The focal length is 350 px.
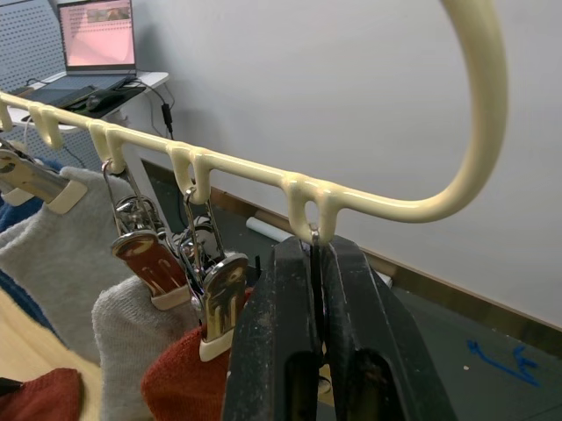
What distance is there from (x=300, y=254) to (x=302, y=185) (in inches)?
0.68

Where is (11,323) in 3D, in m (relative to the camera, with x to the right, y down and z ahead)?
(-0.319, 0.137, 0.401)

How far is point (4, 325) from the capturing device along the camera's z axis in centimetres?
39.8

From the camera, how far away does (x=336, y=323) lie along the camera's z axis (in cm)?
6.6

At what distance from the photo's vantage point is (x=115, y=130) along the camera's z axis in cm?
11.6

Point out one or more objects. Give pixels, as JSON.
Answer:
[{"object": "clip", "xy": [225, 293]}]

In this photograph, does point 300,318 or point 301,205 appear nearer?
point 300,318

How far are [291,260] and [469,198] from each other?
4.0cm

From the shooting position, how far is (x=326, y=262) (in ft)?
0.270

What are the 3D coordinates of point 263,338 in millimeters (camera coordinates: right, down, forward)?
(-3, 23, 61)

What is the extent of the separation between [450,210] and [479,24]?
37 mm

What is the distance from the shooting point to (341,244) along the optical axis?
85 mm

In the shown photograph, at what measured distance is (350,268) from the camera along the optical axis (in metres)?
0.075

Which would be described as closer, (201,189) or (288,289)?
(288,289)

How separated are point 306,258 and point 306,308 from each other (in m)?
0.017

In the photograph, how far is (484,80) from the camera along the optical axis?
2.71 inches

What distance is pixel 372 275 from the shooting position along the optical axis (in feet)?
0.240
